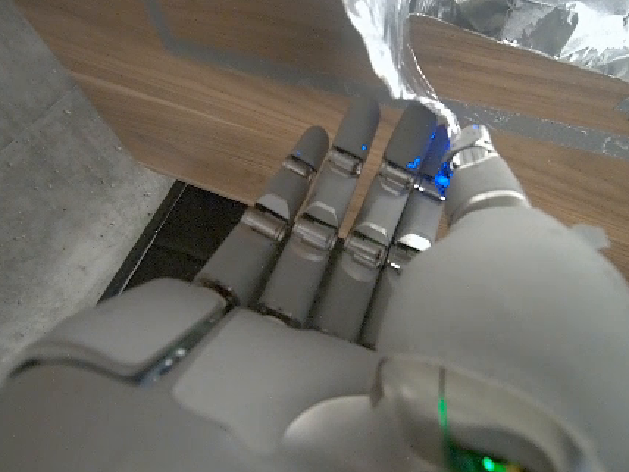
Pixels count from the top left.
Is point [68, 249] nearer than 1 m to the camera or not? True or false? True.
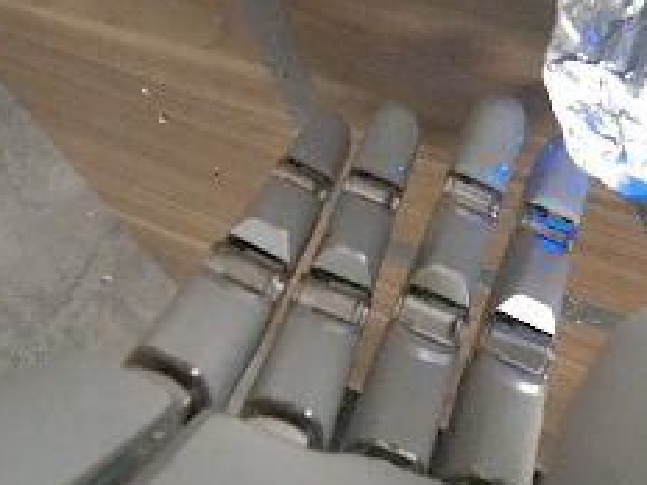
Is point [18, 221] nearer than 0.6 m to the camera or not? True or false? True.
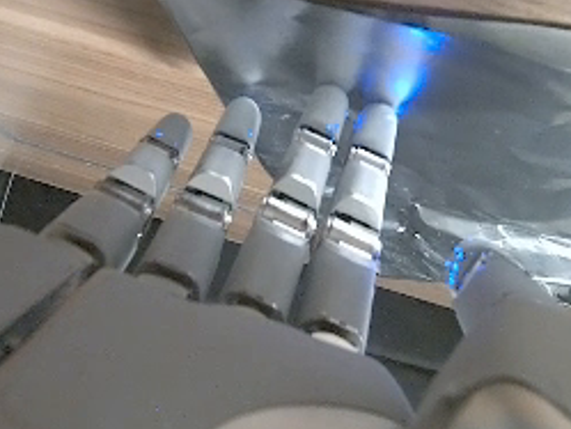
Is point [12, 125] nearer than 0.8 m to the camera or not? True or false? True.
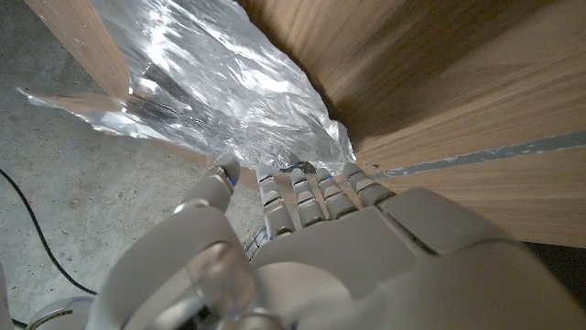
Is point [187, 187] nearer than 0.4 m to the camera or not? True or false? False.
